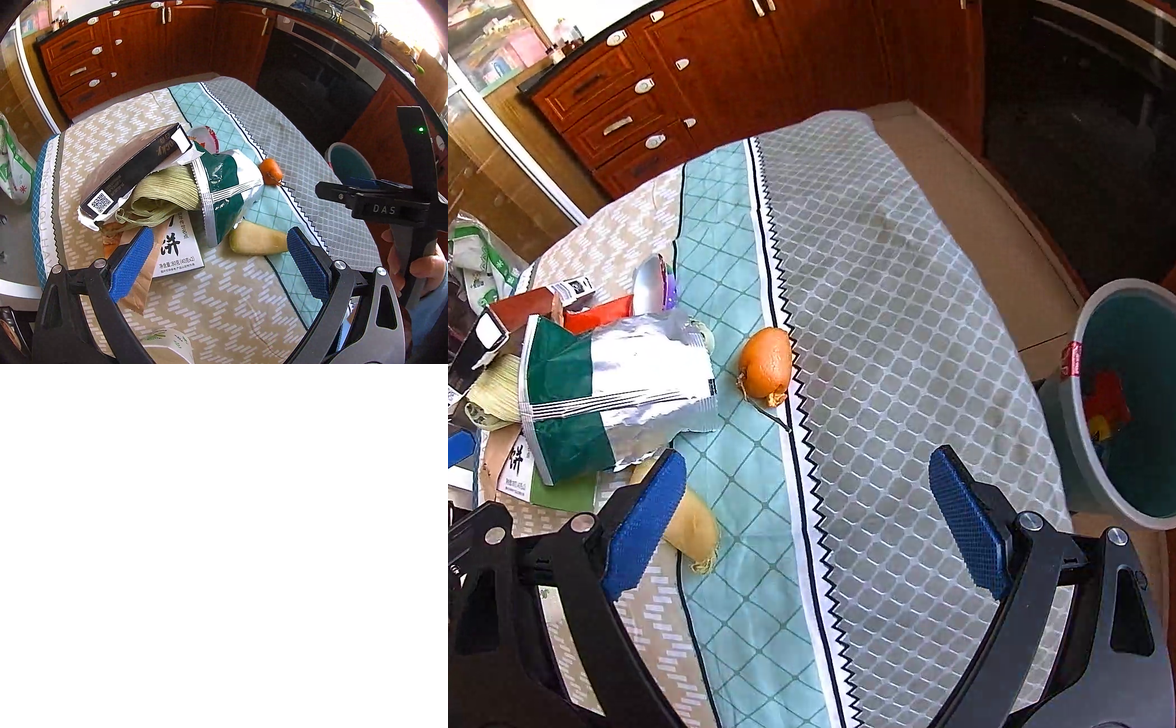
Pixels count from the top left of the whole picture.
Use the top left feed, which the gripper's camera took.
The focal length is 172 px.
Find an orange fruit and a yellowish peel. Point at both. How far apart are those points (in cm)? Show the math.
Orange fruit: at (270, 166), depth ≈ 25.9 cm
Yellowish peel: at (257, 241), depth ≈ 20.7 cm
Gap across the image ≈ 10.3 cm
Depth gap = 25.9 - 20.7 = 5.2 cm
Straight-line distance = √(gap across the image² + depth gap²) = √(10.3² + 5.2²) = 11.5 cm
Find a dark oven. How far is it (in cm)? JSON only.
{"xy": [316, 72], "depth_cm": 55.8}
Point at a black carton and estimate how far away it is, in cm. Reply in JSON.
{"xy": [131, 170], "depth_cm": 11.5}
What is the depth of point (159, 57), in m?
0.921
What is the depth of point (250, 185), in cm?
20.4
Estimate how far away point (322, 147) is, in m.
0.730
